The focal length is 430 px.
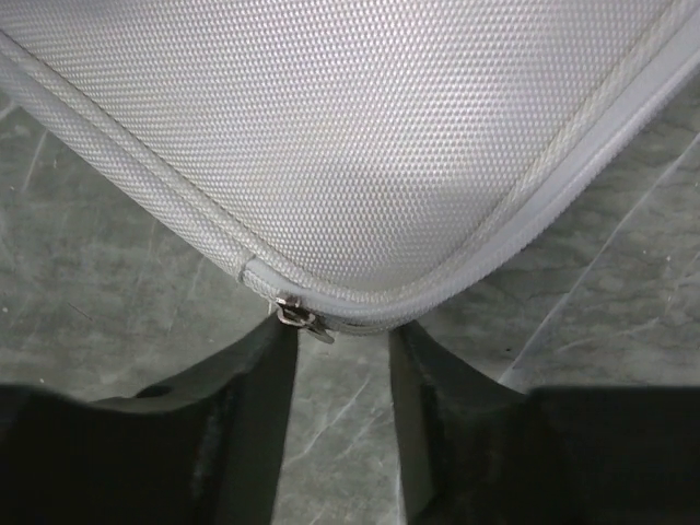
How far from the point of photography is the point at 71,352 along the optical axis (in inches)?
9.30

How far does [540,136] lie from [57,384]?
0.898 feet

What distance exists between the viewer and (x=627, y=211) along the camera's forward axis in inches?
7.31

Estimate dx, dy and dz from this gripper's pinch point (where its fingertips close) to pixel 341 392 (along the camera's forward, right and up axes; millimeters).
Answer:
(68, -3, -48)

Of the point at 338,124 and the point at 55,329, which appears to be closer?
the point at 338,124

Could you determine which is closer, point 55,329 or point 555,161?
point 555,161

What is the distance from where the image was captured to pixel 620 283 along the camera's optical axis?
191 millimetres

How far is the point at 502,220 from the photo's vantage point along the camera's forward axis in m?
0.11

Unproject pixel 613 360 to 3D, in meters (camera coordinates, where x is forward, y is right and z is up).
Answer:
(0.197, 0.118, -0.046)

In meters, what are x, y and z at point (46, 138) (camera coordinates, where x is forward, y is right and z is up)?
(0.217, -0.159, 0.062)

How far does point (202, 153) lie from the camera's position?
0.12 m

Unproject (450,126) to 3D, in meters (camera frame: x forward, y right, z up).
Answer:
(0.110, 0.023, 0.034)

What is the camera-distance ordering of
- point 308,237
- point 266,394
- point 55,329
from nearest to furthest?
point 266,394 < point 308,237 < point 55,329

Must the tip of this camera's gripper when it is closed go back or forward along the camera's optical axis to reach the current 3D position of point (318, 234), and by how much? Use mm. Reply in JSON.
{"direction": "back", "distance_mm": 32}

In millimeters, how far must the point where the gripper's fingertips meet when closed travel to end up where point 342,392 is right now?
84

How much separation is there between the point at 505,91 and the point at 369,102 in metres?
0.04

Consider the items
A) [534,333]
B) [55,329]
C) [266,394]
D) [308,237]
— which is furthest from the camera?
[55,329]

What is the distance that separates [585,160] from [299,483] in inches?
8.31

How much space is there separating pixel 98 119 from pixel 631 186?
0.663 ft

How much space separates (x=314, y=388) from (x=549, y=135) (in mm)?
165

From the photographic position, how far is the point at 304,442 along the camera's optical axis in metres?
0.23

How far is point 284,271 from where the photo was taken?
0.12 m

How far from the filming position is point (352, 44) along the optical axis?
0.367 feet

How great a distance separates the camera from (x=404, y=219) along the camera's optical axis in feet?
0.37

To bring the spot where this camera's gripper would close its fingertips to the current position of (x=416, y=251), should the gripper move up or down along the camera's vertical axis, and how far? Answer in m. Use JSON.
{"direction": "up", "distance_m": 0.021}

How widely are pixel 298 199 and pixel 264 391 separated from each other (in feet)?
0.17
